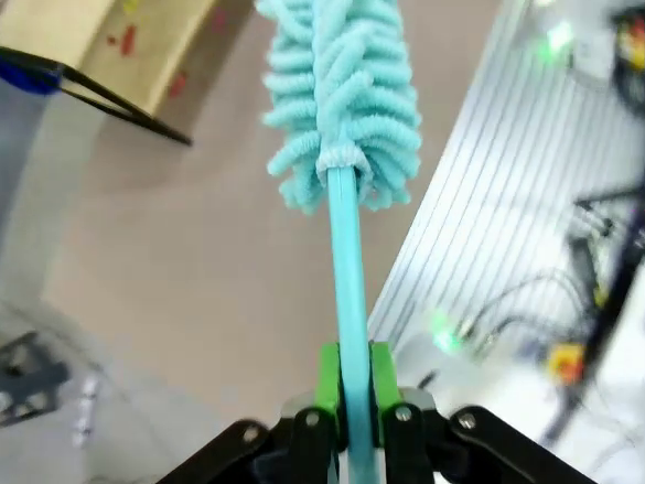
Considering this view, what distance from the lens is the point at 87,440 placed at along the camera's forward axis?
159.0 centimetres

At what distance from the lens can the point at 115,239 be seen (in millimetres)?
667

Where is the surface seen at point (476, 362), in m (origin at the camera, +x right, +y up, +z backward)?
(0.290, -0.226, -0.695)

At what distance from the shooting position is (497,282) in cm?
76.8

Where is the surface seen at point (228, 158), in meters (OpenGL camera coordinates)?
(-0.157, 0.141, -0.653)

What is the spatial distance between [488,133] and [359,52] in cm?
74.1

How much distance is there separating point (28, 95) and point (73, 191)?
65.2 centimetres

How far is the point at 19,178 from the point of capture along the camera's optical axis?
5.189 feet

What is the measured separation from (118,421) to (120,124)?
1.513 m

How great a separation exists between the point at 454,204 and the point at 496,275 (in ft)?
0.556

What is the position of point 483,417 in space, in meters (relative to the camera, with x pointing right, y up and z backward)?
(0.044, -0.048, -0.097)

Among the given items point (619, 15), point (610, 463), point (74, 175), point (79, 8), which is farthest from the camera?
point (74, 175)

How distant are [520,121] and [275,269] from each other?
1.966 feet

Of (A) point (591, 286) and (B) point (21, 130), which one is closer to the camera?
(A) point (591, 286)

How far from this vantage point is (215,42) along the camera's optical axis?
2.132 feet

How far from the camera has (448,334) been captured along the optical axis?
2.400 ft

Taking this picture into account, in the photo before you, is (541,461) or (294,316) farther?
(294,316)

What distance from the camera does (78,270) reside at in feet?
2.205

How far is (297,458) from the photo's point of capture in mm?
89

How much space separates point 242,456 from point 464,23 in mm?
752

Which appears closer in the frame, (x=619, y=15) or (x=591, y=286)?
(x=619, y=15)

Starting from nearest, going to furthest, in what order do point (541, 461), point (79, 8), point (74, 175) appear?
point (541, 461) → point (79, 8) → point (74, 175)

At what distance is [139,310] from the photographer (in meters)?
0.666
